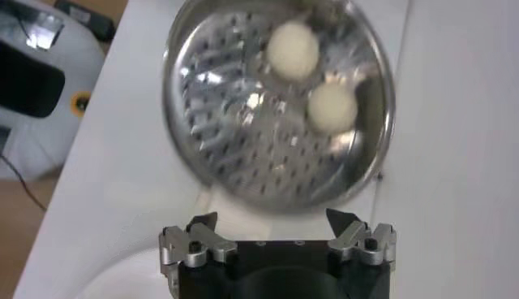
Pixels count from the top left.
Prompt: Across, is the off-white round dough bun at (293, 49) bigger than 0.13 metres? Answer yes or no.
Response: No.

